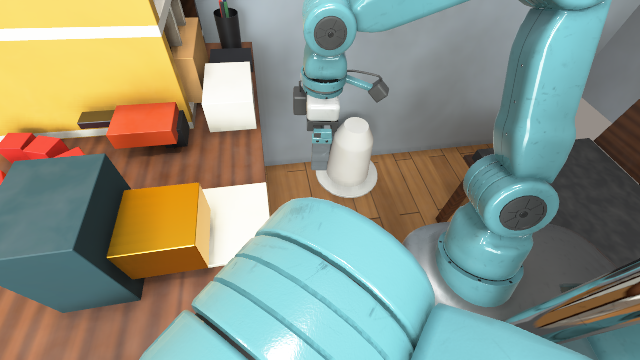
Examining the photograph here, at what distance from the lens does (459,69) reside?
142.4cm

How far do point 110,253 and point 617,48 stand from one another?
310.1cm

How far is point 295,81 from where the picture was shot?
4.281 ft

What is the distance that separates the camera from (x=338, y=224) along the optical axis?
0.085 meters

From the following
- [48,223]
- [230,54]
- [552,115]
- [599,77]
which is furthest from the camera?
[599,77]

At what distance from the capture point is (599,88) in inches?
87.66

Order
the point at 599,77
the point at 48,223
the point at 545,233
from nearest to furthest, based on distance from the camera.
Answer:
the point at 48,223
the point at 545,233
the point at 599,77

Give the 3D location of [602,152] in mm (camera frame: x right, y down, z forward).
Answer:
(1159, -113, 1212)

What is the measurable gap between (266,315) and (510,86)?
0.480 meters

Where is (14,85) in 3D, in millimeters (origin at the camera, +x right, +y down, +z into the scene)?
(-625, -193, 604)

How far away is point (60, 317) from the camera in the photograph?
0.483 m

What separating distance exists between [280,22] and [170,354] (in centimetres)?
121.0

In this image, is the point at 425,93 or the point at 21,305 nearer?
the point at 21,305

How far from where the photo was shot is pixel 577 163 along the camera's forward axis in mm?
1162

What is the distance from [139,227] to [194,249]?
0.298 ft

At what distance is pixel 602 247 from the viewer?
93.2 cm

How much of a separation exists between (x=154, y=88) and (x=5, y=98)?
0.294 metres

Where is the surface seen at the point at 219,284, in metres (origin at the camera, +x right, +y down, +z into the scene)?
(-0.028, 0.029, 0.081)

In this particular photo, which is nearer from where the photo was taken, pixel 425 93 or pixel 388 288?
pixel 388 288

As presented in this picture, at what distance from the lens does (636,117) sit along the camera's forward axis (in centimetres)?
109.8

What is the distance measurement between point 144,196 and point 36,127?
0.450 metres

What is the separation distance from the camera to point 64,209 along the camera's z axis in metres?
0.383

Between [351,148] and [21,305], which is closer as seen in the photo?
[21,305]
